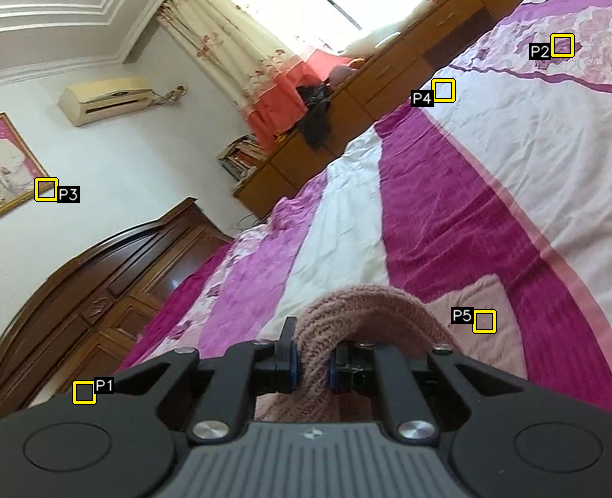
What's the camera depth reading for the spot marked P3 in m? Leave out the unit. 1.47
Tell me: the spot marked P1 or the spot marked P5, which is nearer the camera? spot marked P1
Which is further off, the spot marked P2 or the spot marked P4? spot marked P4
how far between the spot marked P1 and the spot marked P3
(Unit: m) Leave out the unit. 1.97
